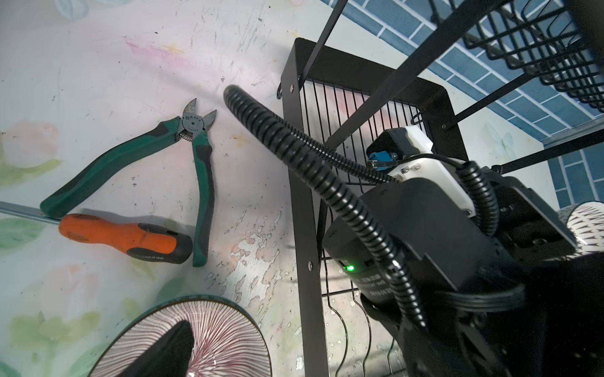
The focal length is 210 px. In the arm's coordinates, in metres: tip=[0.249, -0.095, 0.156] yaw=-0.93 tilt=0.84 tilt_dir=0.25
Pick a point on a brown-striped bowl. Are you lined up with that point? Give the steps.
Brown-striped bowl: at (222, 342)
Going straight down, the gripper lands at: (237, 298)
Gap right in the image ≈ -0.015 m
Gap up in the image ≈ -0.030 m
Image right, in the arm's axes = (cos(yaw), sin(yaw)) = (cos(-0.93), sin(-0.93)) = (0.598, -0.802)
Image up, in the arm's axes = (-sin(yaw), cos(yaw)) = (0.802, 0.598)
Move = gap right × image right + gap up × image up = -0.015 × (0.598, -0.802) + (-0.030) × (0.802, 0.598) = (-0.033, -0.006) m
Target = tip + move = (0.249, -0.095) + (-0.033, -0.006) = (0.216, -0.101) m
Distance to move = √((-0.033)² + (-0.006)²) = 0.034 m
Lined up (within 0.02 m)? 0.034 ≥ 0.02, so no
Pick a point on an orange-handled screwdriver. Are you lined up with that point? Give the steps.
Orange-handled screwdriver: at (124, 235)
Going straight down, the gripper lands at: (237, 298)
Gap right in the image ≈ -0.102 m
Gap up in the image ≈ 0.054 m
Image right, in the arm's axes = (cos(yaw), sin(yaw)) = (cos(-0.93), sin(-0.93)) = (0.598, -0.802)
Image up, in the arm's axes = (-sin(yaw), cos(yaw)) = (0.802, 0.598)
Move = gap right × image right + gap up × image up = -0.102 × (0.598, -0.802) + 0.054 × (0.802, 0.598) = (-0.018, 0.114) m
Target = tip + move = (0.249, -0.095) + (-0.018, 0.114) = (0.231, 0.019) m
Distance to move = √((-0.018)² + 0.114²) = 0.115 m
Lined up (within 0.02 m)? 0.115 ≥ 0.02, so no
